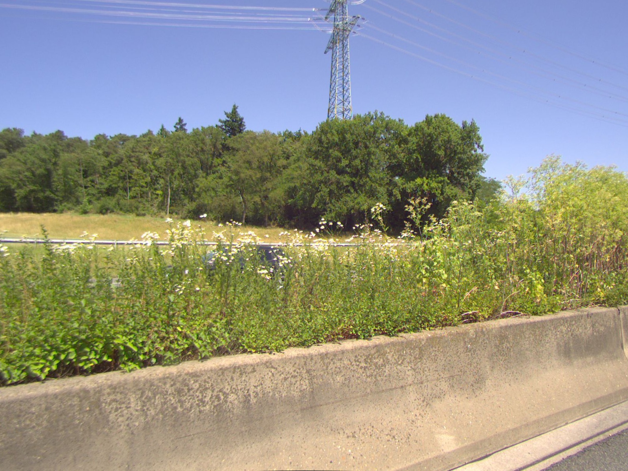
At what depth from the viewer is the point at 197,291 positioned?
380 centimetres

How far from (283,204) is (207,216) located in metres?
15.9

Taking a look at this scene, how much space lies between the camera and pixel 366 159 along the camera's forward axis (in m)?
55.2

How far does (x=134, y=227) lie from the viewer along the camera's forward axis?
64372 millimetres

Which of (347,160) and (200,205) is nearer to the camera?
(347,160)

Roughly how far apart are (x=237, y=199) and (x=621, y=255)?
73.5 metres

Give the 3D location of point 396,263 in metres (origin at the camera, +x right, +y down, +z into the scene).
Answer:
(0.92, 0.30, 4.32)

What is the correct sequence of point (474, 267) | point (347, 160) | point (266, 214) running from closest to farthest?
point (474, 267), point (347, 160), point (266, 214)

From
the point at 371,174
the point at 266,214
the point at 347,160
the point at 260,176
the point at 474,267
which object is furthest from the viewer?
the point at 266,214

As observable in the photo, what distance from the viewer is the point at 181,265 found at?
9.61 ft

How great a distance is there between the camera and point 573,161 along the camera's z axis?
539 centimetres

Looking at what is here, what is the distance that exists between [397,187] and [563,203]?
52014mm

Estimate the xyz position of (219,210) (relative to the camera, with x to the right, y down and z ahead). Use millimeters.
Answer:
(-18425, -4730, 75472)

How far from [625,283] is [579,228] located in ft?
4.36

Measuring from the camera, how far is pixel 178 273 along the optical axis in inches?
114

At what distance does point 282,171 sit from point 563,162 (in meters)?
76.2

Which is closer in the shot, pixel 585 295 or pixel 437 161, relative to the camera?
pixel 585 295

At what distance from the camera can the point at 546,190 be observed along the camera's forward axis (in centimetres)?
437

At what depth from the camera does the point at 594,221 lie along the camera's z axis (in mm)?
4760

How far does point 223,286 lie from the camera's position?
3258 millimetres

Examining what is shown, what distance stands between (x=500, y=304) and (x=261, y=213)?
67.7 meters

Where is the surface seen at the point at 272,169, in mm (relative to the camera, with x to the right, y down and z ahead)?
(-7233, -11156, 67787)
